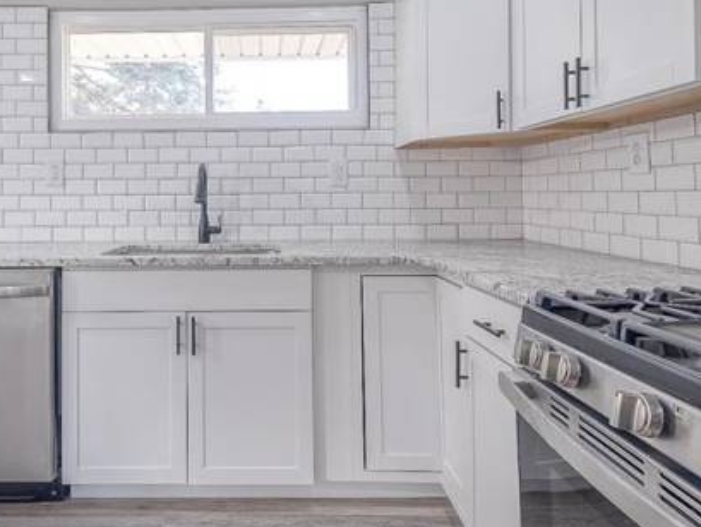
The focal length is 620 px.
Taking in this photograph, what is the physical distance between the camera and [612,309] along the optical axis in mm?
1349

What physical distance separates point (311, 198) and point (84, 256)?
45.8 inches

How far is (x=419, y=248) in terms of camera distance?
2.73 m

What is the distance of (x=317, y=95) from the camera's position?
9.92 feet

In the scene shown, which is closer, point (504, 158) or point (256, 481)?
point (256, 481)

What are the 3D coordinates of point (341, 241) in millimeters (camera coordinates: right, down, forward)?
(-56, -115, 2987)

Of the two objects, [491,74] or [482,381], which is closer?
[482,381]

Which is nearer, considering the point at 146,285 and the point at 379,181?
the point at 146,285

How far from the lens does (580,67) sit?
6.11ft

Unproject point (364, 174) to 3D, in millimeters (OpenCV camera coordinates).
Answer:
(52, -442, 3044)

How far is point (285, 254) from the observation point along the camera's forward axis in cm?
238

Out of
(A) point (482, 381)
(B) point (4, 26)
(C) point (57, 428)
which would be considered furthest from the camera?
(B) point (4, 26)

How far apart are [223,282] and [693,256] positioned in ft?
4.87

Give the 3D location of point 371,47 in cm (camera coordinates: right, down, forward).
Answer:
(9, -106, 299)

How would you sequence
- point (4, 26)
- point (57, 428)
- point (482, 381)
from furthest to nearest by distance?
1. point (4, 26)
2. point (57, 428)
3. point (482, 381)

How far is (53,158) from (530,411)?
96.6 inches

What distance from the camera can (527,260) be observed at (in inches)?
88.6

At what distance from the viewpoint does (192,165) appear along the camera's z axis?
293 centimetres

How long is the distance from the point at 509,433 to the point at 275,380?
3.14 ft

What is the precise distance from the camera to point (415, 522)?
2376 millimetres

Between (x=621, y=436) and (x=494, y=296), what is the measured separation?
2.42 ft

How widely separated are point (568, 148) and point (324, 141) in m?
1.06

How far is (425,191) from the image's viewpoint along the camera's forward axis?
3100 mm
